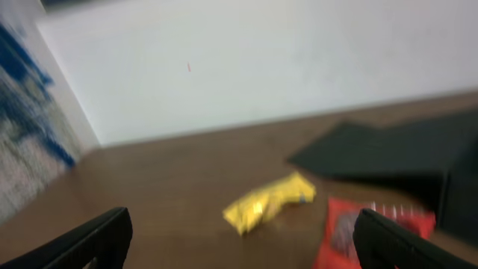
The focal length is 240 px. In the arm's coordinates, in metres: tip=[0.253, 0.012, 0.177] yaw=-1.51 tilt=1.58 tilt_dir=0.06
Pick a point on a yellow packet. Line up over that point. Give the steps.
Yellow packet: at (258, 206)
Spot straight below the gripper: below the image
Offset right in the image ~ -0.007 m
Offset up in the image ~ 0.178 m
Image right, in the arm's axes = (cos(yaw), sin(yaw)) = (cos(-1.51), sin(-1.51)) = (0.061, -0.998)
Image up, in the arm's axes = (-sin(yaw), cos(yaw)) = (0.998, 0.061)
Move = offset right * image right + offset up * image up = -0.007 * (0.061, -0.998) + 0.178 * (0.998, 0.061) = (0.177, 0.018) m
Target = tip + move = (0.253, 0.012) + (0.177, 0.018) = (0.430, 0.030) m
Distance to move = sqrt(0.177**2 + 0.018**2) = 0.178 m
Lined up before moving (within 0.02 m)? 0.178 >= 0.02, so no
